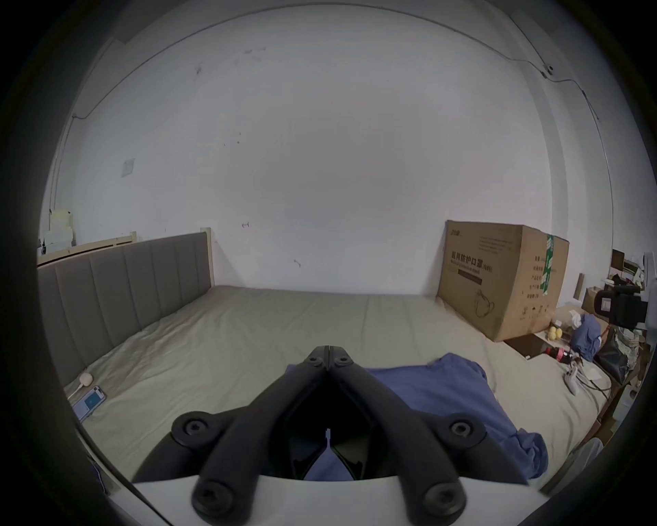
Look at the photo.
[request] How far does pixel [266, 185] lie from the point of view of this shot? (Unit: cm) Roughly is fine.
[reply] roughly 107 centimeters
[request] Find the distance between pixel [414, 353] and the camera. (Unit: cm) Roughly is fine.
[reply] roughly 58 centimeters
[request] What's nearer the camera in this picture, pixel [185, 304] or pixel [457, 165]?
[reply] pixel [185, 304]
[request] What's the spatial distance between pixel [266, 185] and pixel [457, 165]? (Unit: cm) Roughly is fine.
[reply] roughly 124 centimeters
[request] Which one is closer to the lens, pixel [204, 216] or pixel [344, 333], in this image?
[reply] pixel [344, 333]
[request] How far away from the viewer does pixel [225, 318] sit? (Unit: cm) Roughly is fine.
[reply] roughly 76 centimeters
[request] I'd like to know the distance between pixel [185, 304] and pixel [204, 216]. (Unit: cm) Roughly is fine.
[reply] roughly 59 centimeters
